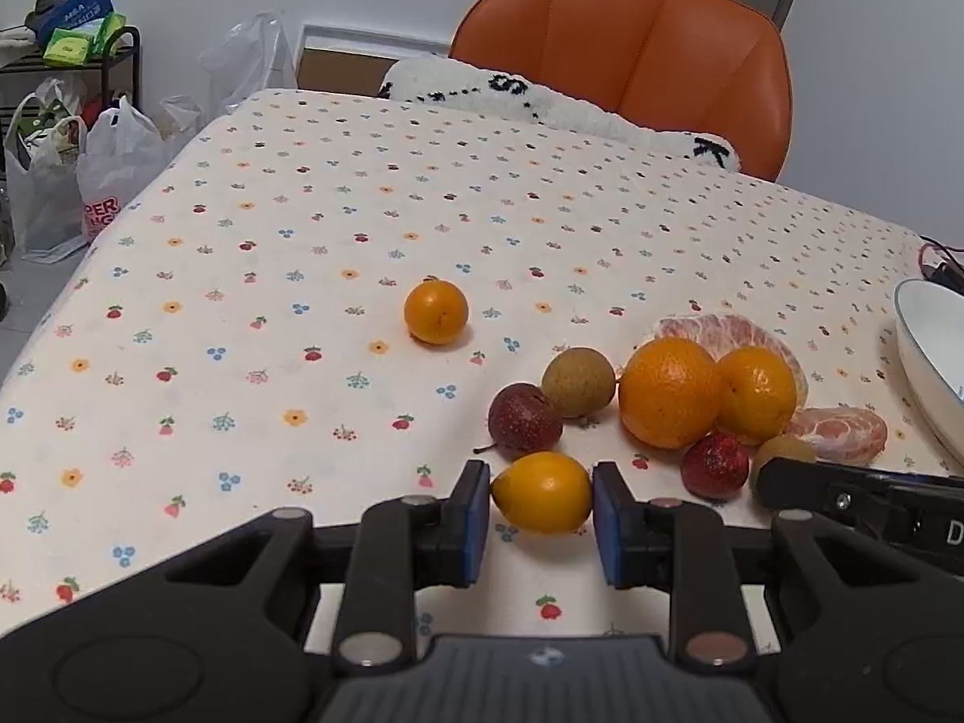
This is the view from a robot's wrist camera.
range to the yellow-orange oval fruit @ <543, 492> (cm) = 15
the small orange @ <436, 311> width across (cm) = 3
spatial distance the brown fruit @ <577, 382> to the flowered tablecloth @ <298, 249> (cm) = 15
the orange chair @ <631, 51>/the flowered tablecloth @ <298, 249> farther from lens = orange chair
